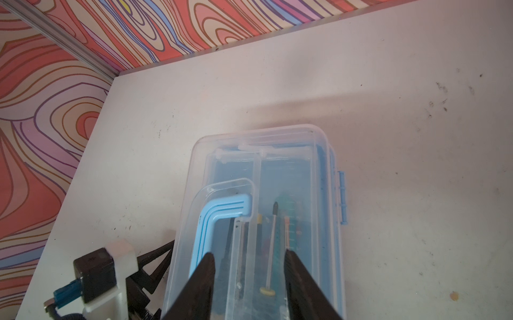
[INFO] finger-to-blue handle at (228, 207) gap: 0.07 metres.
